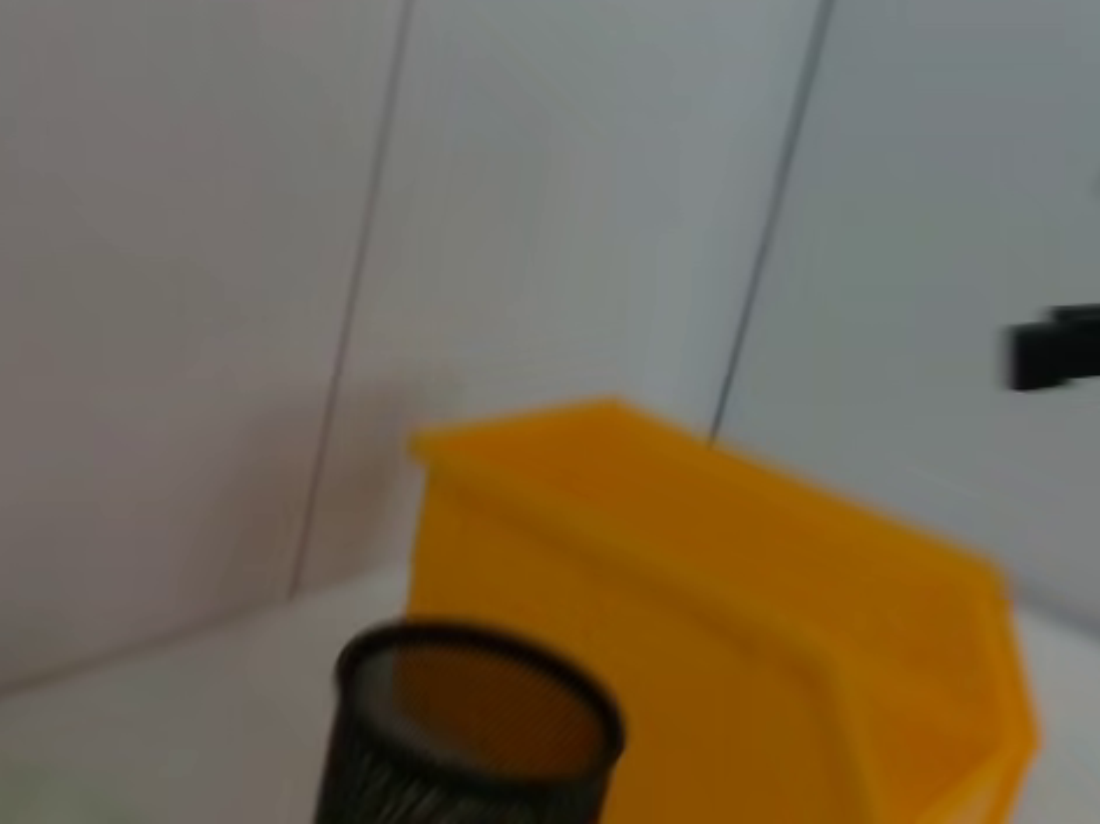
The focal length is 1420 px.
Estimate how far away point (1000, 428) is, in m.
0.843
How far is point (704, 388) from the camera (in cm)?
92.2
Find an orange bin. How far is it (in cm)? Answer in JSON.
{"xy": [806, 659], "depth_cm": 43.9}
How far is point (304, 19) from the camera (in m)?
0.533
